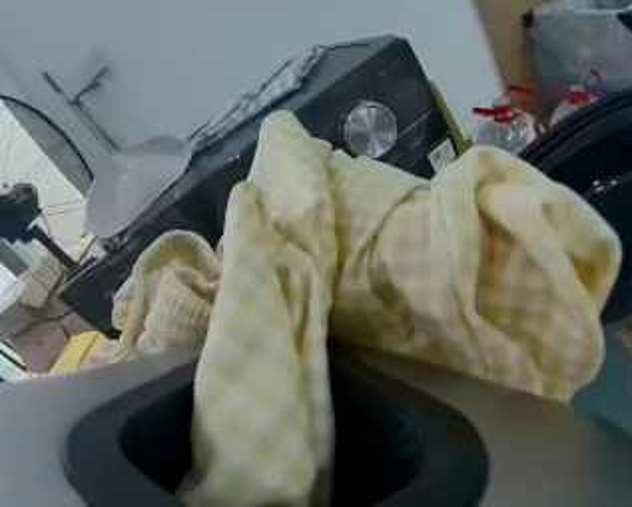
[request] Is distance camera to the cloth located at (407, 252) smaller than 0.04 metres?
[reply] No.
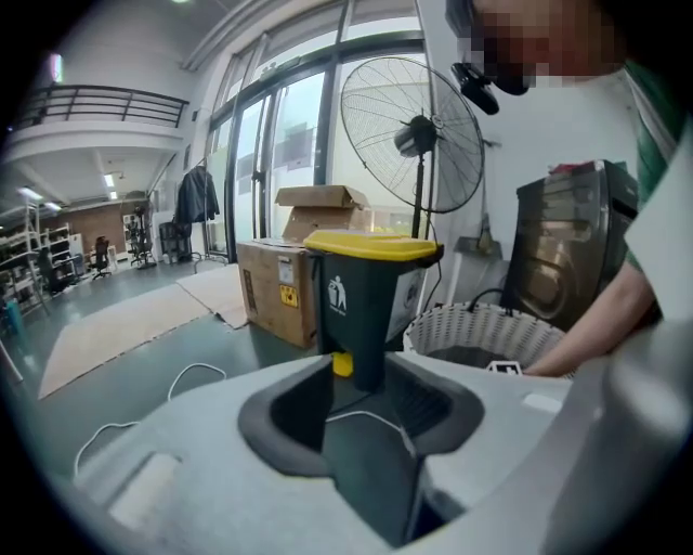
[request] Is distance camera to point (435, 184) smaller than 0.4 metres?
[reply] No.
